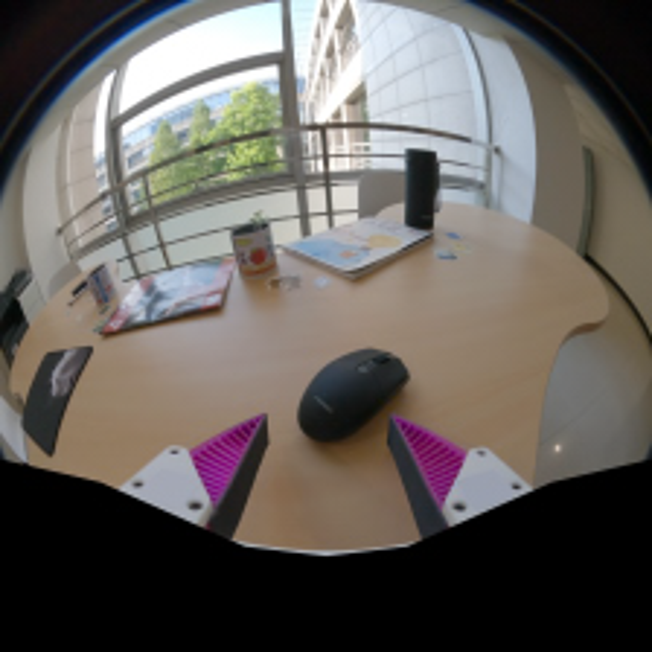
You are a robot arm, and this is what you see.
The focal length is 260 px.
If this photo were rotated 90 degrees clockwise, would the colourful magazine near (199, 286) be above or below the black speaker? above
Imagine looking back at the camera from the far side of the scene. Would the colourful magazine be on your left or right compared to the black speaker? right
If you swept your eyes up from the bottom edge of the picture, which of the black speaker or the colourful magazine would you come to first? the colourful magazine
